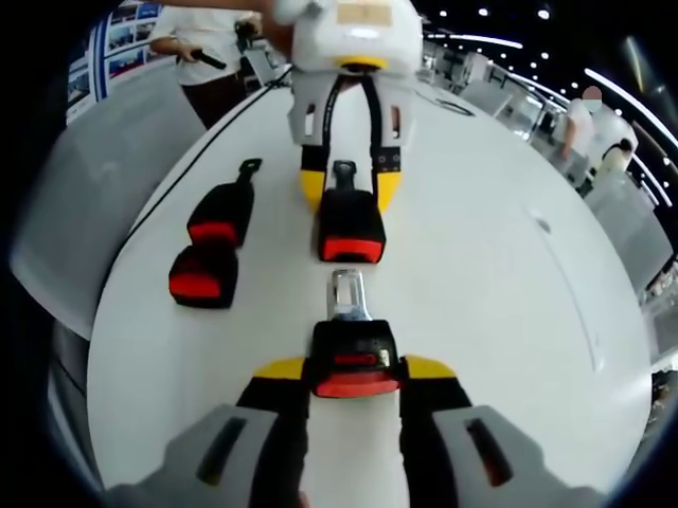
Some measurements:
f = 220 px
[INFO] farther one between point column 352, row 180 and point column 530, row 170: point column 530, row 170
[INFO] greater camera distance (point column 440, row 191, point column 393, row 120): point column 440, row 191
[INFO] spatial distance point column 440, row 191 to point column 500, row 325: 18cm
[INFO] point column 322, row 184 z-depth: 18cm
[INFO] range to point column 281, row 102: 46cm
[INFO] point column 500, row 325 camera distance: 16cm
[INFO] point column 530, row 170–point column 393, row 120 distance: 58cm
